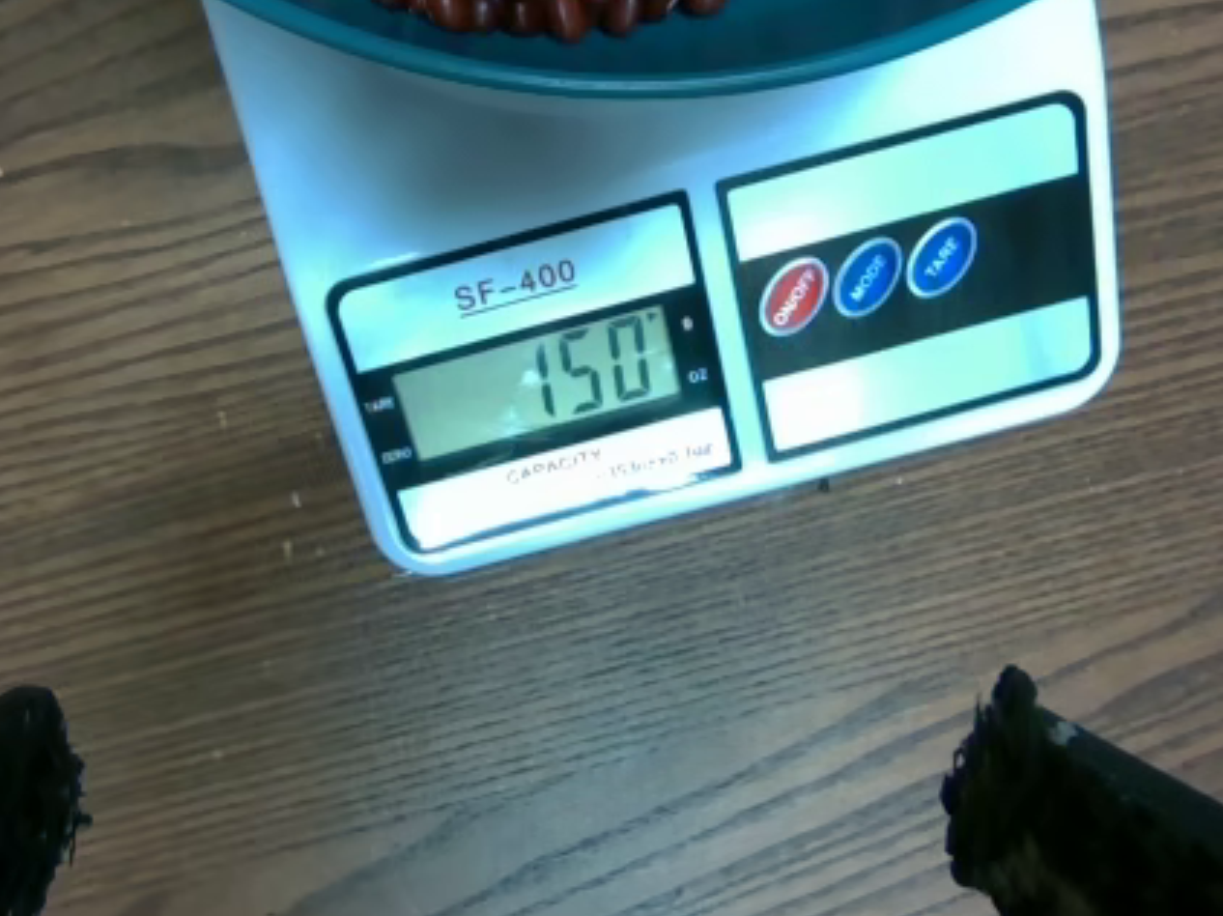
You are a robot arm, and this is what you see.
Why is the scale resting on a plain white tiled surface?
It isn't on white tiles; the scale is resting on a brown wood-grain surface.
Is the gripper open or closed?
The gripper is open, with its two dark fingers well apart.
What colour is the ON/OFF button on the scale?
Red
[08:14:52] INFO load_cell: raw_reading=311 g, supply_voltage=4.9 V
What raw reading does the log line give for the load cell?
311 g
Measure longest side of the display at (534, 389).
2 inches
